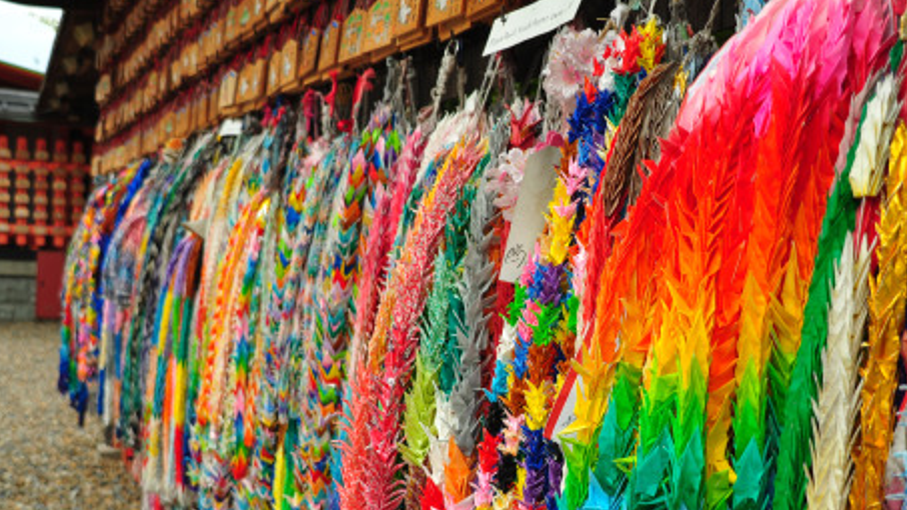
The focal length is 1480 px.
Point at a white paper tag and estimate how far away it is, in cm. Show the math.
Location: (529, 211)
Endpoints: (507, 281), (551, 147)
Apparent size = √((551 - 507)² + (281 - 147)²) = 141 px
True size ≈ 16.8 cm
Distance from the camera = focal length × true size / apparent size = 1480 × 16.8 / 141 = 176.3 cm
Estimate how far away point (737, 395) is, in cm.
141.8
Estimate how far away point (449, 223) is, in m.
1.956
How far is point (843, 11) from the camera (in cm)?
144.5
